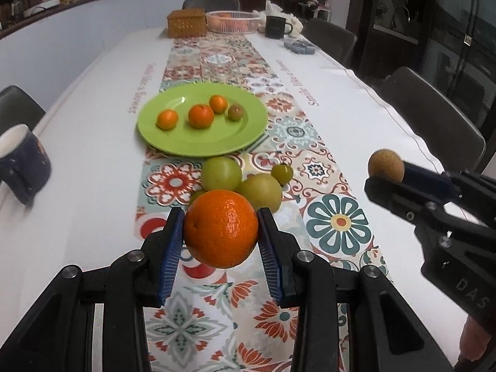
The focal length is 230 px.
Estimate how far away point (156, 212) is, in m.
0.261
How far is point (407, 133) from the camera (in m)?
0.395
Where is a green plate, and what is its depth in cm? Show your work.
Pixel: (225, 136)
Opposite edges: (138, 119), (267, 119)
Span in pixels = 267 − 138 = 129 px
True span ≈ 21.6 cm
Distance = focal length × true span ÷ span in pixels = 230 × 21.6 ÷ 129 = 38.5 cm
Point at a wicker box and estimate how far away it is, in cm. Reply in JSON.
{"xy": [188, 22], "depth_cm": 80.4}
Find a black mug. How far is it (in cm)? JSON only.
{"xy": [29, 167], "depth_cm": 24.5}
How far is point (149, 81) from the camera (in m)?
0.524
